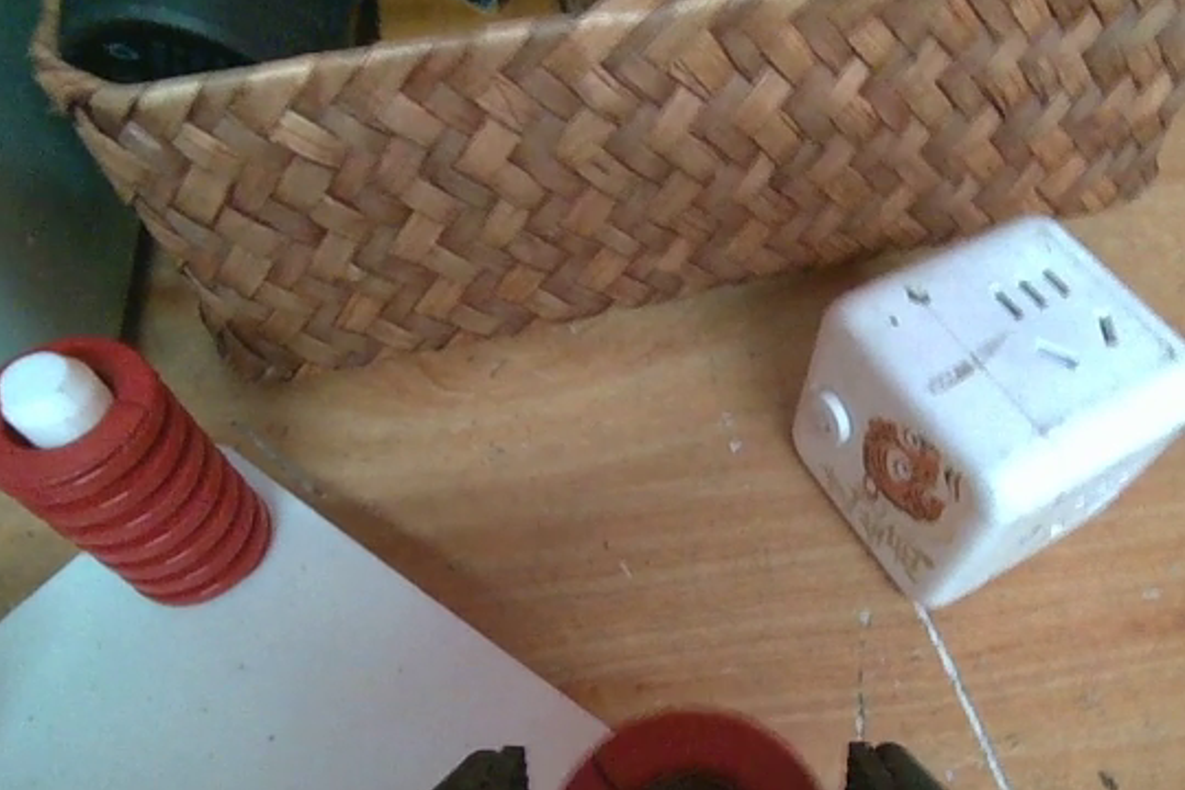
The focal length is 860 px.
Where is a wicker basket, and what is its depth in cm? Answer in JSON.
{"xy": [391, 198], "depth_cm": 17.8}
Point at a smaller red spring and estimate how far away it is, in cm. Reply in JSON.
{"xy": [143, 490], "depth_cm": 14.3}
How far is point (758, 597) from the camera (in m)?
0.197
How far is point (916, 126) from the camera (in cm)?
20.0
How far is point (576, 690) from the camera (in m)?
0.185
